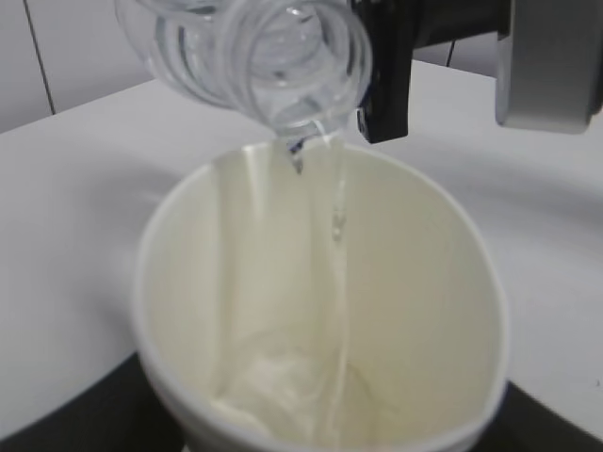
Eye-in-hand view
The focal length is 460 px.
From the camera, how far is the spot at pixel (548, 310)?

0.245 m.

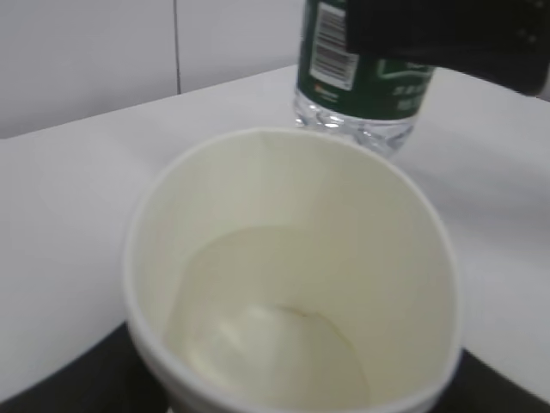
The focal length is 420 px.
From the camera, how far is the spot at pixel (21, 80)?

0.330 m.

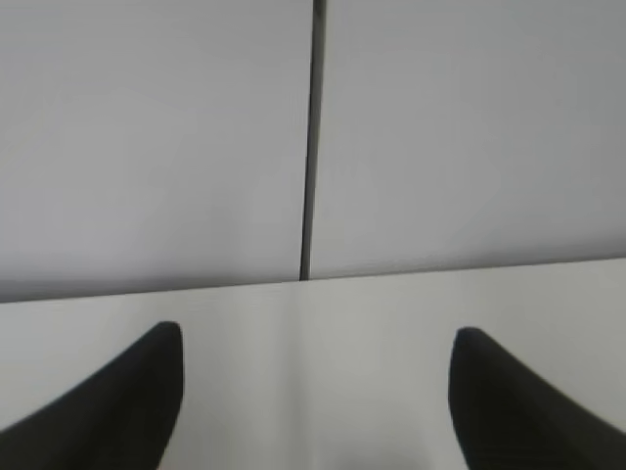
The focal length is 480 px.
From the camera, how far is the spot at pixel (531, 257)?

0.458 m.

